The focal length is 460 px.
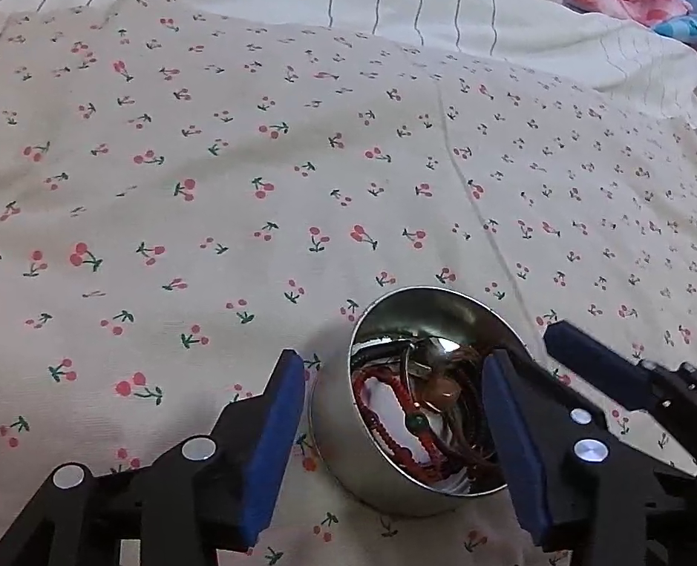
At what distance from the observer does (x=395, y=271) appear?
25.9cm

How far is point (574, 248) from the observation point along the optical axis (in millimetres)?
316

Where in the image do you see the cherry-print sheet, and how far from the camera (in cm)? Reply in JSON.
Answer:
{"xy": [245, 179], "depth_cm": 25.8}

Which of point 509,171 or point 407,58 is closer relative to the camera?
point 509,171

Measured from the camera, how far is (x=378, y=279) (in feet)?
0.83

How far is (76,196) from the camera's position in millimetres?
215

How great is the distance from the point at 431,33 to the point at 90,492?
0.53m

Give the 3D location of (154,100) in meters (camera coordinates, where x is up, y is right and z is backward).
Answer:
(0.115, -0.128, -0.261)

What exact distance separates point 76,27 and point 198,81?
0.13 meters

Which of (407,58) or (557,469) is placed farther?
(407,58)

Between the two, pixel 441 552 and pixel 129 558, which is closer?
pixel 129 558

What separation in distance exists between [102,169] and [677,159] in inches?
26.82

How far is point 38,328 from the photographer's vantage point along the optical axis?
16.1 centimetres

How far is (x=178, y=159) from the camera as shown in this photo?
0.24 meters

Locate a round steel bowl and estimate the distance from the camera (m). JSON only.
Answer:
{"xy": [371, 476], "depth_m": 0.165}

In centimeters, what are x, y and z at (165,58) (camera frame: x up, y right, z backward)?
(16.0, -13.7, -28.7)

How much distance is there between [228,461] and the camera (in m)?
0.08

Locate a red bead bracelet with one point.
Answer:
(386, 424)

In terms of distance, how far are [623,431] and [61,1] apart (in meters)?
0.55

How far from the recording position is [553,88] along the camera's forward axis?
1.416 ft
